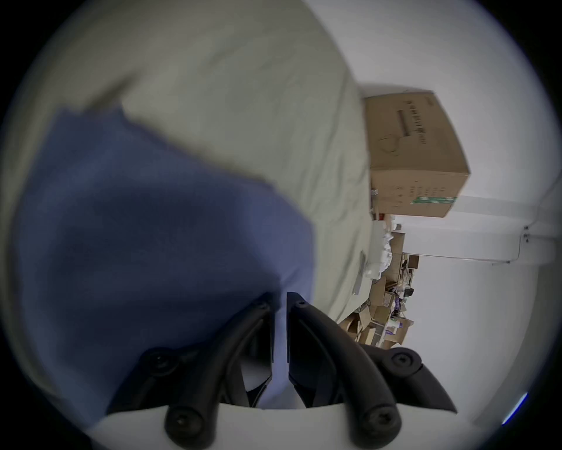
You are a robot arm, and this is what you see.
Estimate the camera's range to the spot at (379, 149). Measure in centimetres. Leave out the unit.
65.6

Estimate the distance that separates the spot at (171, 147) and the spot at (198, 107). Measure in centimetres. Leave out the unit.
4.3

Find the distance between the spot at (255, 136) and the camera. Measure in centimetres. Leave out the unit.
14.6

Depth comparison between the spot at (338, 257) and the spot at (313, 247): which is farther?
spot at (338, 257)

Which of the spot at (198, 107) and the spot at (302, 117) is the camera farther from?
spot at (302, 117)

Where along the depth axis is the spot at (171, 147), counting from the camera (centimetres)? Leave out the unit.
8.8

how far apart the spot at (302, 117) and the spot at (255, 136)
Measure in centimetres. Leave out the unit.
11.5

